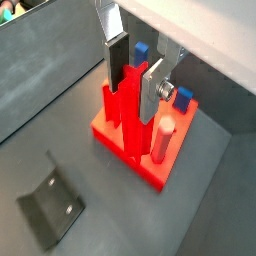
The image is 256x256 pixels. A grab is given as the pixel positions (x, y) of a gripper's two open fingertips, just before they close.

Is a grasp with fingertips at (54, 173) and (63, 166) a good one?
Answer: Yes

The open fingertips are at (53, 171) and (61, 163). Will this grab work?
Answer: Yes

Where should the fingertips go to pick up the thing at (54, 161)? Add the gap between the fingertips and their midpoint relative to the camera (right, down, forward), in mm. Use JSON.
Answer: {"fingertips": [[52, 172], [62, 162]], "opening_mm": 30, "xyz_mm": [-170, 74, 391]}

